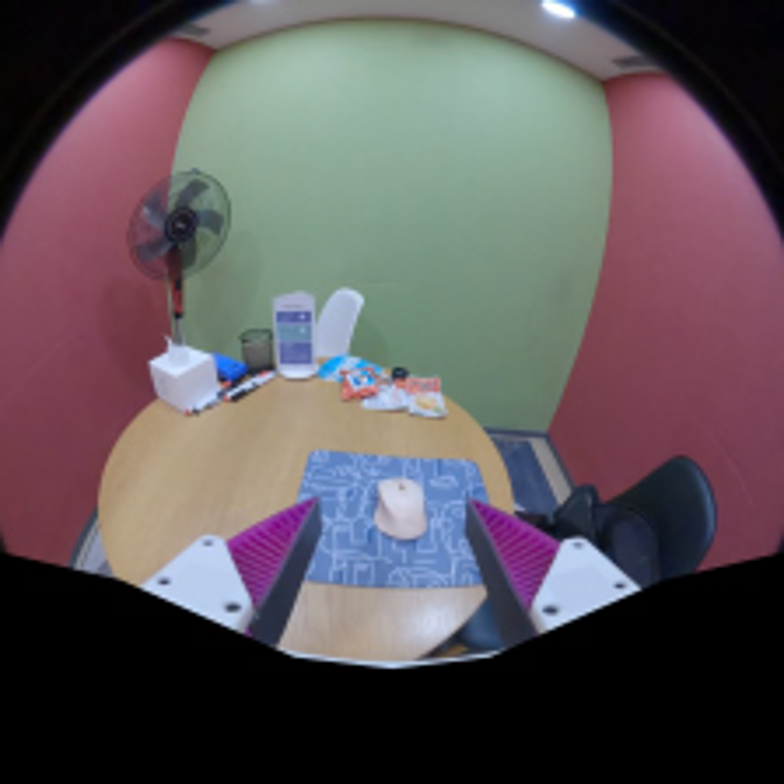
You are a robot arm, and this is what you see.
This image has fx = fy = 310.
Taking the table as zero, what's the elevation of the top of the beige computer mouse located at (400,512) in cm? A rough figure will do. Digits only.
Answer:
5
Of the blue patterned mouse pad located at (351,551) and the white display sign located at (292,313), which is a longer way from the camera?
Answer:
white display sign
